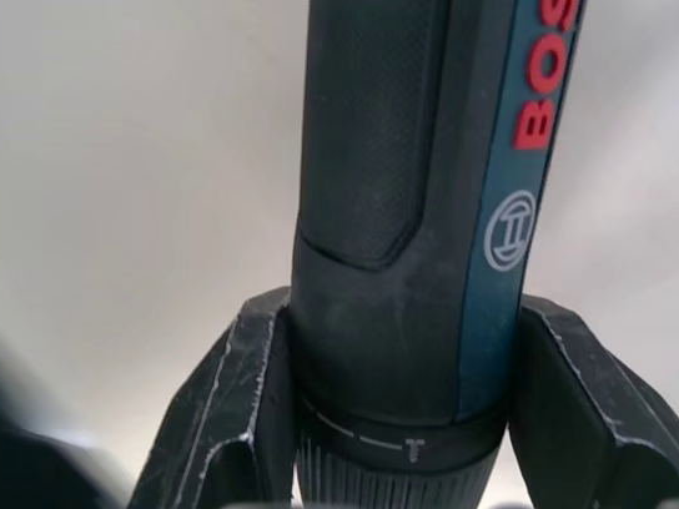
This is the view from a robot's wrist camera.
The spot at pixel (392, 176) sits 60 mm from the camera.
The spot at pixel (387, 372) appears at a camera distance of 68 mm.
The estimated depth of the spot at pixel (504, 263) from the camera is 64 mm.
